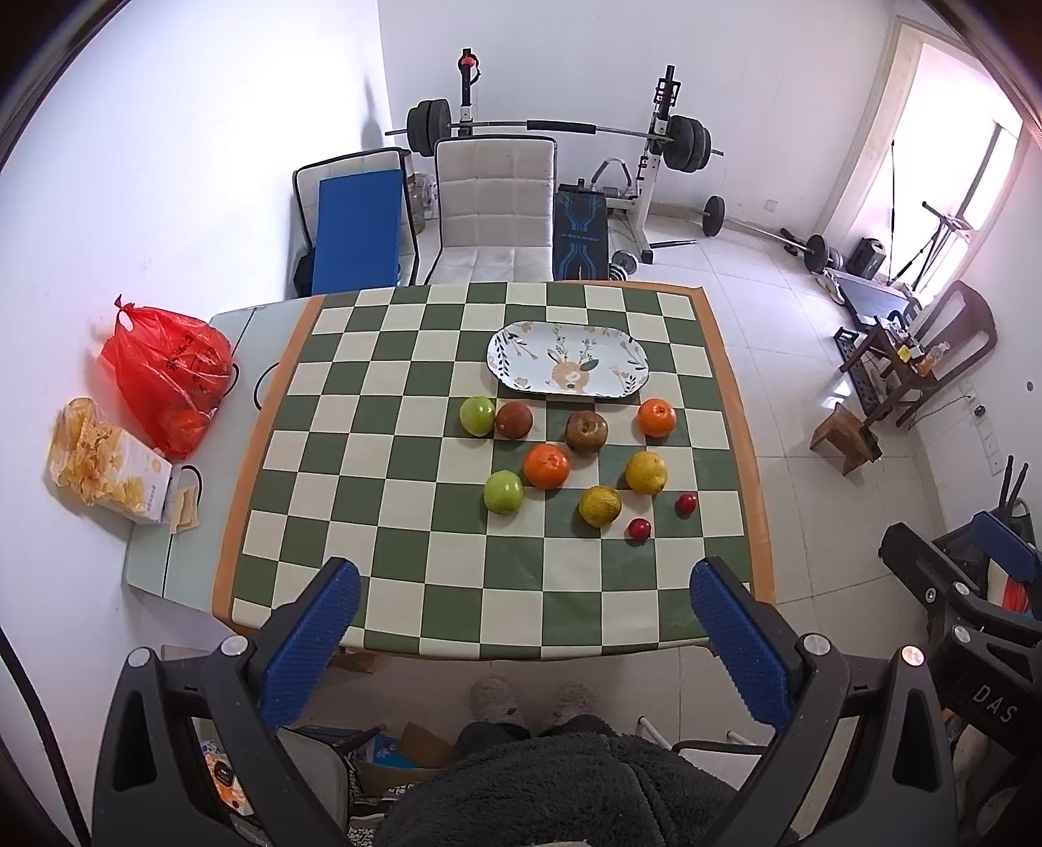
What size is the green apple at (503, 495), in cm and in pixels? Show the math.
Physical size ~ 5.9 cm
Opposite edges: (503, 470), (503, 514)
Size in the image = 514 - 470 = 44 px
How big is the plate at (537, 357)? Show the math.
Physical size ~ 27.3 cm
Opposite edges: (487, 354), (647, 365)
Size in the image = sqrt((647 - 487)**2 + (365 - 354)**2) = 160 px
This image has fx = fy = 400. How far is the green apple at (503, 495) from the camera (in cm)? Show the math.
Depth = focal length * physical size / size in the image = 400 * 5.9 / 44 = 53.6 cm
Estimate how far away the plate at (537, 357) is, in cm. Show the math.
Depth = focal length * physical size / size in the image = 400 * 27.3 / 160 = 68.2 cm
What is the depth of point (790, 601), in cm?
113.0
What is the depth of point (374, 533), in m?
0.531
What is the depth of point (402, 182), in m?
1.021
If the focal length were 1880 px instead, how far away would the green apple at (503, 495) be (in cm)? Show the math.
Depth = focal length * physical size / size in the image = 1880 * 5.9 / 44 = 252.1 cm
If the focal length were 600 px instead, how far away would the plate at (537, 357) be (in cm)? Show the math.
Depth = focal length * physical size / size in the image = 600 * 27.3 / 160 = 102.4 cm
